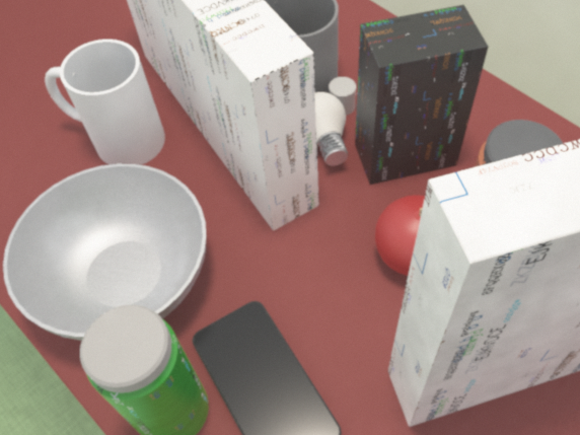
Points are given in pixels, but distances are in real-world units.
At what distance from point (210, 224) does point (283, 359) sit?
16.5cm

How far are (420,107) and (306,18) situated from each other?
0.719 ft

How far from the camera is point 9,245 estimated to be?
22.55 inches

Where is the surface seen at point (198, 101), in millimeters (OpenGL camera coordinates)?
(-92, 117, -648)

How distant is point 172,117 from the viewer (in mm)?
726

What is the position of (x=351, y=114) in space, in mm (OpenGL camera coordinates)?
(70, 117, -715)

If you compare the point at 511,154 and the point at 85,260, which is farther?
the point at 85,260

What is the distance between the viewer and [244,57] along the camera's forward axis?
0.48 m

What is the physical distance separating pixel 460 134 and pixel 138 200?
326 mm

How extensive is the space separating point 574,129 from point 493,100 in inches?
3.70

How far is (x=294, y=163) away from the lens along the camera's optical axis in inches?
22.43

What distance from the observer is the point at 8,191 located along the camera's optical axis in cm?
68.2

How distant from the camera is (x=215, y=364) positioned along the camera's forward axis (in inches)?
21.90

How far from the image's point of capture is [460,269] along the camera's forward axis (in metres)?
0.30

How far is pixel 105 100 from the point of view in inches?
23.81

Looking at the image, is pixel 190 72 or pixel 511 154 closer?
pixel 511 154

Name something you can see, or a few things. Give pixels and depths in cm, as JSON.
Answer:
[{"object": "bowl", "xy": [104, 247], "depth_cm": 63.2}, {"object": "cylinder", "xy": [344, 92], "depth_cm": 68.9}, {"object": "bulb", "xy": [330, 128], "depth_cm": 65.2}, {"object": "jar", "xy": [145, 374], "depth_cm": 40.5}]
